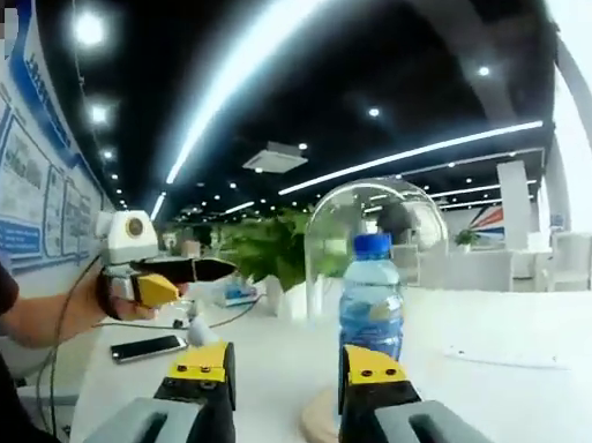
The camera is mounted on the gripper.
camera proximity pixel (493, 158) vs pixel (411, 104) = pixel (411, 104)
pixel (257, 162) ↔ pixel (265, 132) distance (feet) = 3
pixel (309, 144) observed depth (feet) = 13
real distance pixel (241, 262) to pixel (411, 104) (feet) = 10
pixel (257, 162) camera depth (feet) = 15
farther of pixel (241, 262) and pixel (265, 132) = pixel (265, 132)
